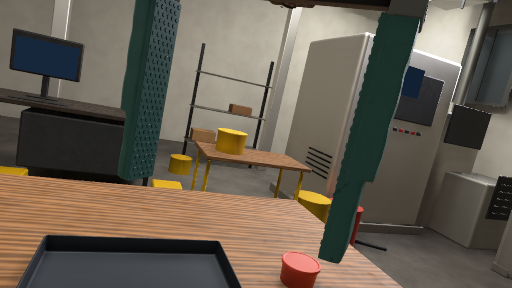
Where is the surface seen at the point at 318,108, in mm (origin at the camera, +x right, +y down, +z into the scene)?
(756, -430, 3939)

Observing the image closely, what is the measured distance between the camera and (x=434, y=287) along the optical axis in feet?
9.206

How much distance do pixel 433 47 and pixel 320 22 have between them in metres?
2.418

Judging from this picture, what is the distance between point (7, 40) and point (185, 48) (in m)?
2.988

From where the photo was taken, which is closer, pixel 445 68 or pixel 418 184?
pixel 445 68

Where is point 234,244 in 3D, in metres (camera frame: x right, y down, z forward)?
(-0.066, 0.309, 1.000)

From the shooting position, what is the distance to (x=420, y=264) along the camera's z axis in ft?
10.588

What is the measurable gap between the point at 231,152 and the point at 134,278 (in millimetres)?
2017

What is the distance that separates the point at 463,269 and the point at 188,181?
3.256 metres

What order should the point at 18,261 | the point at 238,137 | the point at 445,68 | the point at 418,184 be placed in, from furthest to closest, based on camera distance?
the point at 418,184
the point at 445,68
the point at 238,137
the point at 18,261

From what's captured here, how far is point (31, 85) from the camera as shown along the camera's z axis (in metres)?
5.788

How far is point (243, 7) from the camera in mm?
6759

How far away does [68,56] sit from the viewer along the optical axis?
331.1 cm

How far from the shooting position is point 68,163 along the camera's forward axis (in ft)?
10.678

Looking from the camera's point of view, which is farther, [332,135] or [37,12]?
[37,12]

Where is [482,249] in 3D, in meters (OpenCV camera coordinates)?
(2.831, 1.319, 4.069)

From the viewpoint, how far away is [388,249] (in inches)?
135.25

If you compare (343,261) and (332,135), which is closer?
(343,261)

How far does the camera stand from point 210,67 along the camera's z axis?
6787mm

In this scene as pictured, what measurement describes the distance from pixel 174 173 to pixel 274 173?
1.986 m

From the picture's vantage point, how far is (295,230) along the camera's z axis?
1.216 m

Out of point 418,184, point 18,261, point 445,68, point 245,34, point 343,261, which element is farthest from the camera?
point 245,34

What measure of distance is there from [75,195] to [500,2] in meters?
6.867
